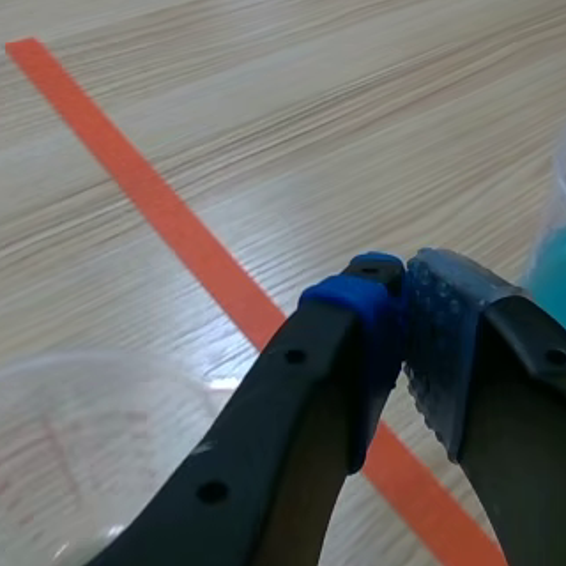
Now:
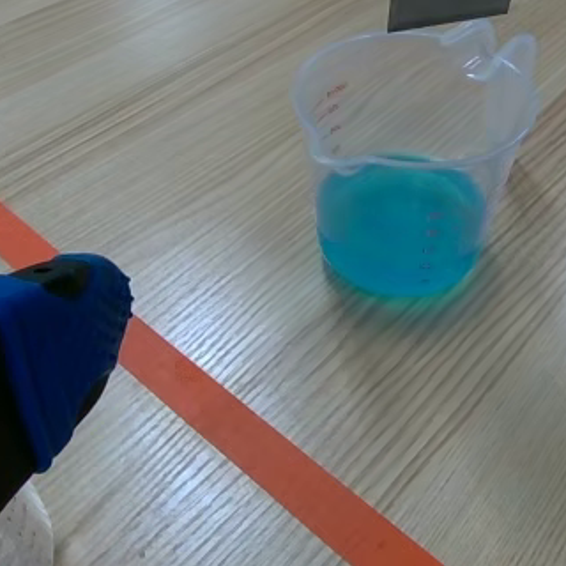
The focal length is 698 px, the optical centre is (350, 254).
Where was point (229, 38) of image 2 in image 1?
[413, 58]
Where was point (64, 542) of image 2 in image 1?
out of view
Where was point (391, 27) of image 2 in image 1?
out of view
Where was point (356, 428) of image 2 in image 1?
hidden
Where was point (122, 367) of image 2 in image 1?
hidden
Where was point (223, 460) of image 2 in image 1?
[414, 541]
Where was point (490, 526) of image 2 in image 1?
out of view
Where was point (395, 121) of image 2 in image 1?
out of view
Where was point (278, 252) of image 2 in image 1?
hidden
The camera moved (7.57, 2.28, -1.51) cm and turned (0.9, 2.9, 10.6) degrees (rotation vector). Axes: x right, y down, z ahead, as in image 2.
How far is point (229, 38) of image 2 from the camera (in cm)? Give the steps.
Same point in image 1: (413, 58)
Lens distortion: small
Corrected for the turn = (413, 58) rotated by (-0.9, -2.9, -10.6) degrees = (342, 65)
Disparity in x = 342 - 229 = 113 px
Pixels from centre = 342 - 350 = -8 px
Depth = (focal length * move right - pixels from centre * move ahead) / disparity = (698 * 7.57 - (-8) * (-1.51)) / 113 = (5283.86 - 12.08) / 113 = 5271.78 / 113 = 46.7 cm
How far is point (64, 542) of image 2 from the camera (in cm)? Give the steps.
Same point in image 1: out of view, so can't triangulate
Depth by eye: about 23.9 cm
